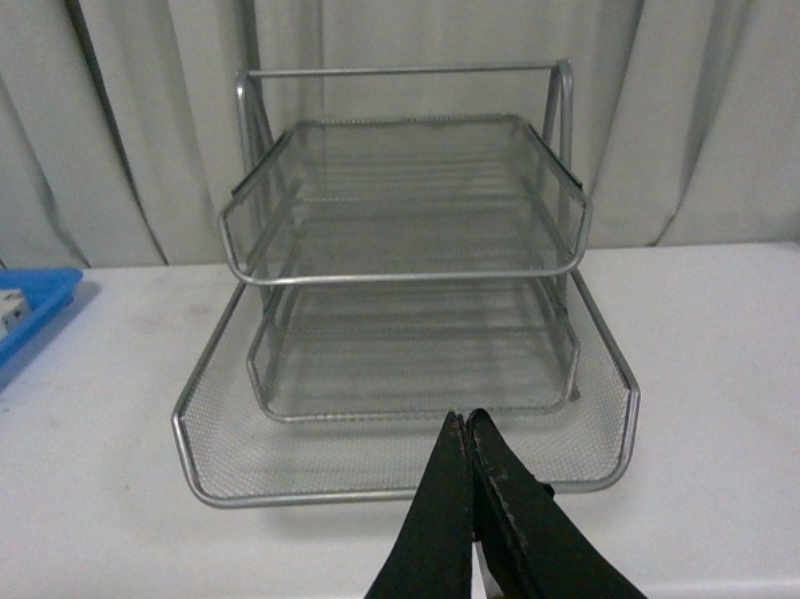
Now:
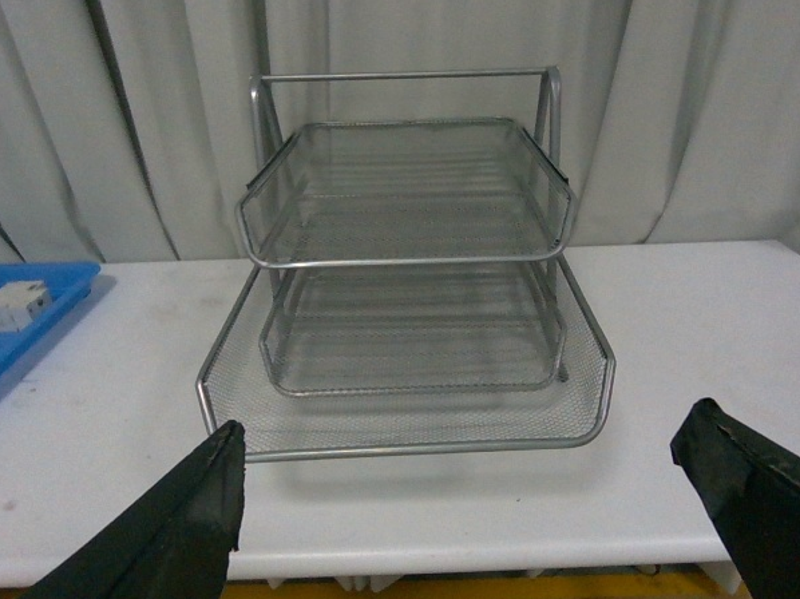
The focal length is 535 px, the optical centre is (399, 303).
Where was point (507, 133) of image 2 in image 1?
[513, 131]
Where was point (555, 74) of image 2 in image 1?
[567, 68]
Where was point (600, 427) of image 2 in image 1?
[623, 468]
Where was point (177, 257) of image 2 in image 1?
[165, 262]
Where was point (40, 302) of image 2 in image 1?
[17, 313]
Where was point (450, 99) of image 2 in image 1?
[451, 95]
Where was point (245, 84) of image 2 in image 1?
[231, 81]
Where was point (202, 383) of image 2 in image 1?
[179, 417]
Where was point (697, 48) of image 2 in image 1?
[715, 40]
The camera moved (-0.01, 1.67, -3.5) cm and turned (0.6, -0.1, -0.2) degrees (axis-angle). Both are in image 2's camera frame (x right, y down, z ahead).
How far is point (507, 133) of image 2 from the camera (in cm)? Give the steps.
Same point in image 1: (513, 131)
Lens distortion: small
Corrected for the turn = (513, 131) rotated by (-0.6, 0.1, 0.2) degrees = (514, 137)
Parallax in x = 514 - 507 = 7 px, too small to triangulate
Depth ≈ 66.0 cm
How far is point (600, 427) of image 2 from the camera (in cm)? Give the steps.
Same point in image 1: (623, 468)
Lens distortion: small
Corrected for the turn = (623, 468) rotated by (-0.6, 0.1, 0.2) degrees = (624, 475)
Parallax in y = 475 - 427 = 48 px
Pixels from centre = 475 - 303 = 172 px
Depth = (focal length · move down - pixels from centre · move ahead) / parallax = (535 · 1.67 - 172 · (-3.5)) / 48 = (893.45 - (-602)) / 48 = 1495.45 / 48 = 31.2 cm
